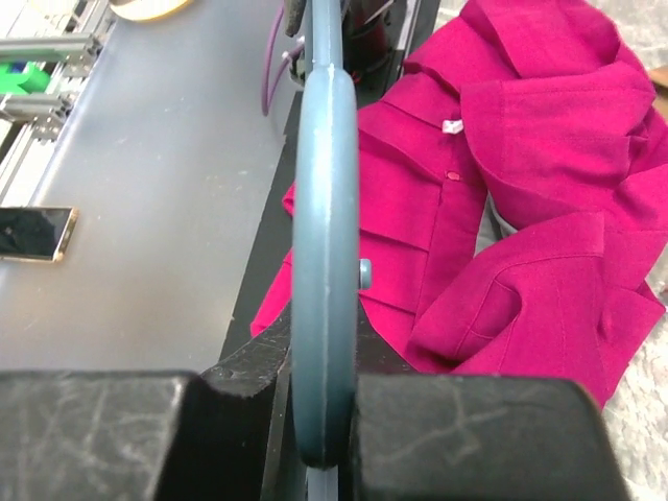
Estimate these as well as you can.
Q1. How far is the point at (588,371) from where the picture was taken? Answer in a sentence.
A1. In camera coordinates, the point at (588,371) has a depth of 27.7 cm.

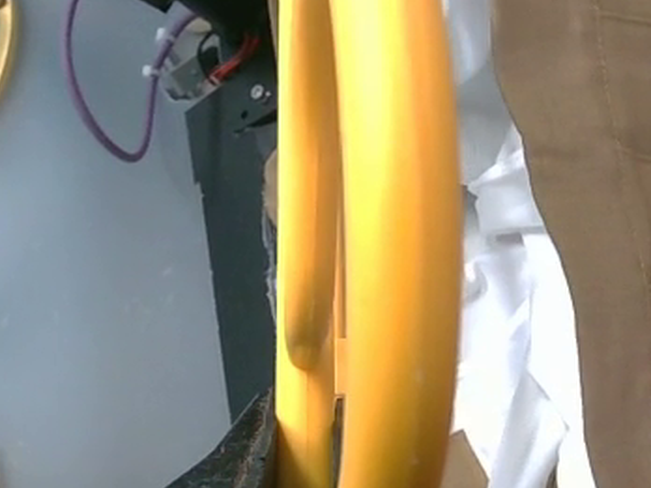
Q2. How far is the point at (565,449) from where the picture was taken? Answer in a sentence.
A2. In camera coordinates, the point at (565,449) has a depth of 23.5 cm.

